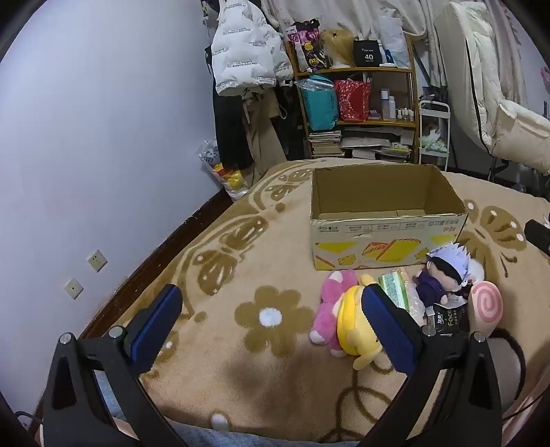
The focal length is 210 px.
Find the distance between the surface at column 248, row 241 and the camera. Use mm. Somewhere near 429 mm.
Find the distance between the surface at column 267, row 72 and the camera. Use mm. Somewhere near 800 mm.
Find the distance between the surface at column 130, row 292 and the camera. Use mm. Somewhere near 927 mm.
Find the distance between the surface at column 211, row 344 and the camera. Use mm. Somewhere near 262 mm.
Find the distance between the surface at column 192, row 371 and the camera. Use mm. Somewhere near 230 mm.
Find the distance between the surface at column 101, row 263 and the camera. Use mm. Somewhere near 801 mm.
